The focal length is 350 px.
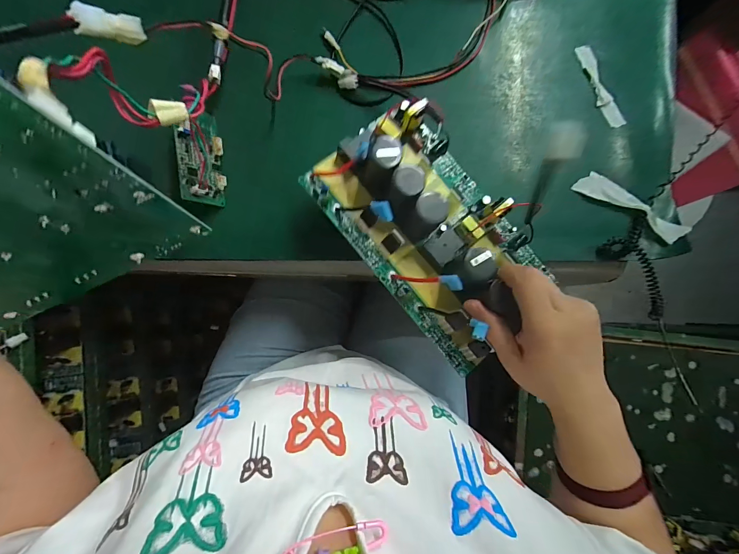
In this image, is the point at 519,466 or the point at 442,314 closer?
the point at 442,314

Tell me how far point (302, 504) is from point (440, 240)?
228 millimetres

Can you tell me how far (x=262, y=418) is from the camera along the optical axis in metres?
0.247

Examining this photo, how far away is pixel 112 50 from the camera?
357 millimetres

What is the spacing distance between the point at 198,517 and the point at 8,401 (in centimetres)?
20.3

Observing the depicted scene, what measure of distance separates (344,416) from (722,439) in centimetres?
76.8

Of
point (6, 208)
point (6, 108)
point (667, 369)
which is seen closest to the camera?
point (6, 108)

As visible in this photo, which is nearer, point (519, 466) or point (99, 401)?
point (99, 401)

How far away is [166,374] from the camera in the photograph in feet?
2.669

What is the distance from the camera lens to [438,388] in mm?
520

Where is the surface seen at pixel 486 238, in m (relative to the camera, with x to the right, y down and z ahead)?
(0.117, -0.038, 0.346)

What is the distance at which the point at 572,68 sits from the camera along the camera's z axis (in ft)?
1.213

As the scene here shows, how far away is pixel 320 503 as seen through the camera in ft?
0.681

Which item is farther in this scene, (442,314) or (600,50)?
(600,50)

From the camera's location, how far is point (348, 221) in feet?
1.085

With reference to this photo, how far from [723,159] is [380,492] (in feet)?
2.588

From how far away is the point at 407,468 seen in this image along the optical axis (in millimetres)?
240

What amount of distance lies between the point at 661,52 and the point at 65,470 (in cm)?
70.6

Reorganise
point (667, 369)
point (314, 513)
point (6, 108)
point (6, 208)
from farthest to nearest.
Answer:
1. point (667, 369)
2. point (314, 513)
3. point (6, 208)
4. point (6, 108)

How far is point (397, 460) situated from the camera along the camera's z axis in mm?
243

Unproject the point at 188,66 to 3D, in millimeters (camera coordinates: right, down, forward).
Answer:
(-214, -248, 410)

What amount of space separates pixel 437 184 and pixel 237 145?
22.5cm

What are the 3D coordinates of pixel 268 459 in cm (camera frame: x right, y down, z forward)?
(-6.5, 11.7, 22.3)
